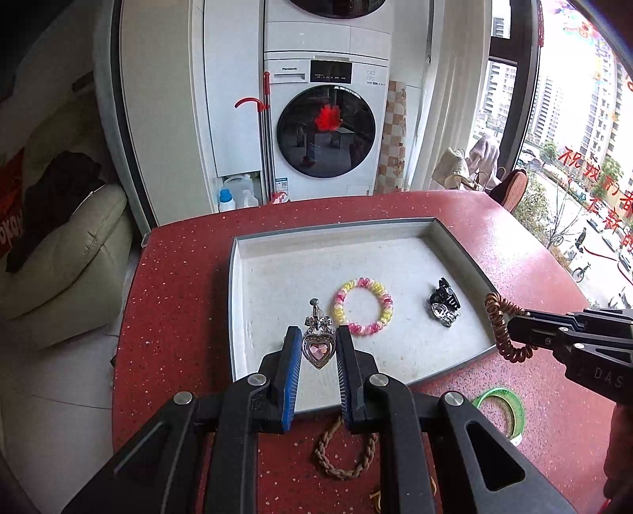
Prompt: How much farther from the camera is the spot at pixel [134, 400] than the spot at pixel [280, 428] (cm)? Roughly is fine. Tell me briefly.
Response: Looks like 10 centimetres.

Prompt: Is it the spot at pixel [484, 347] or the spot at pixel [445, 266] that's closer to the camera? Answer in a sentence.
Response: The spot at pixel [484, 347] is nearer the lens.

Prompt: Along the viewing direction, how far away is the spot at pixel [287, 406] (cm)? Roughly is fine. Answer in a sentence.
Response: The depth is 7 centimetres.

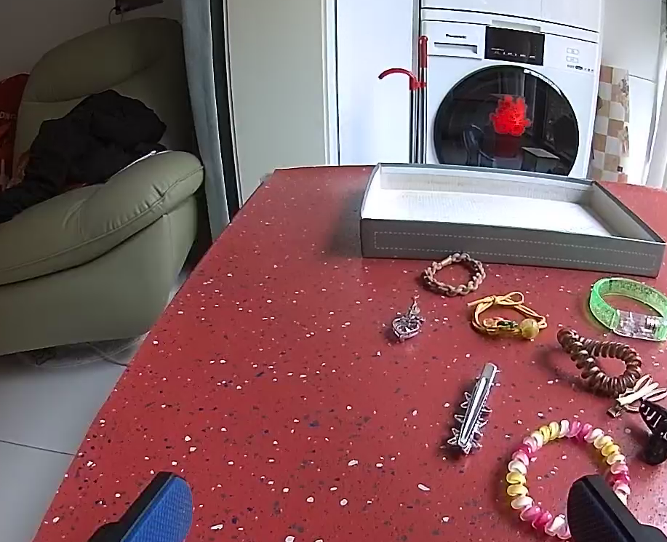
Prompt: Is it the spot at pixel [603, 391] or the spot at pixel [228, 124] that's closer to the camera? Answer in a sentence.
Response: The spot at pixel [603, 391] is nearer the lens.

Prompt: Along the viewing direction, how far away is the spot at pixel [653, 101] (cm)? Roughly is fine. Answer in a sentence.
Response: The depth is 135 centimetres.

